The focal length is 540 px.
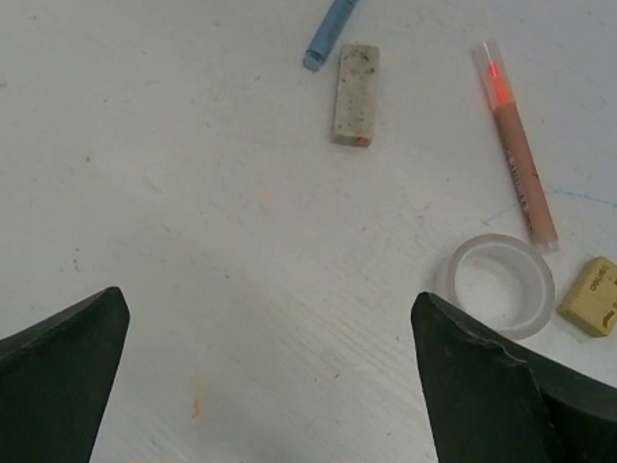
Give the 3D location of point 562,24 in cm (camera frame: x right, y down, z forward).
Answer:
(14.4, -11.7, 31.0)

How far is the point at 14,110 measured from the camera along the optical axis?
0.282 meters

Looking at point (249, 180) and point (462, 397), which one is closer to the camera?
point (462, 397)

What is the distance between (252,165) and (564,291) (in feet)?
0.548

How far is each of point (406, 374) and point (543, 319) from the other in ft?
0.219

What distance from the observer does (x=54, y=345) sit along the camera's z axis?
0.102 m

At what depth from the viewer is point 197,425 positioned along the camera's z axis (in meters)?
0.240

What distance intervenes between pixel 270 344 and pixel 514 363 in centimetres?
17.0

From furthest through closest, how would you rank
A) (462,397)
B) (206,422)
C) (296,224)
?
(296,224)
(206,422)
(462,397)

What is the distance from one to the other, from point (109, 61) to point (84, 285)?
0.409ft

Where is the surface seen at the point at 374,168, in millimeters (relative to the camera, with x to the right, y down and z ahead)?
(34, -32, 280)

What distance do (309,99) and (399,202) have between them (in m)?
0.074

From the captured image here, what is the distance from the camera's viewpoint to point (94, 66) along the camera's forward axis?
0.957ft

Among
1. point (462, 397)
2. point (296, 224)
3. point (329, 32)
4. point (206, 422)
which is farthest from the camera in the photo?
point (329, 32)

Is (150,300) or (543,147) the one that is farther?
(543,147)

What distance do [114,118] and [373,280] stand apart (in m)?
0.159

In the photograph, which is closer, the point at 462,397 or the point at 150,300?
the point at 462,397

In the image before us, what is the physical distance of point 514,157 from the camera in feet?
0.914

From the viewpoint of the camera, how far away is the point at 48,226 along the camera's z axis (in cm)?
26.5

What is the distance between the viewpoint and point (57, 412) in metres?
0.103

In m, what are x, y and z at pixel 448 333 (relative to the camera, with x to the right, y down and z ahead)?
(0.031, 0.023, 0.121)

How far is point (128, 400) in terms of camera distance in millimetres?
242

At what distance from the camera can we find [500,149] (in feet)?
0.939
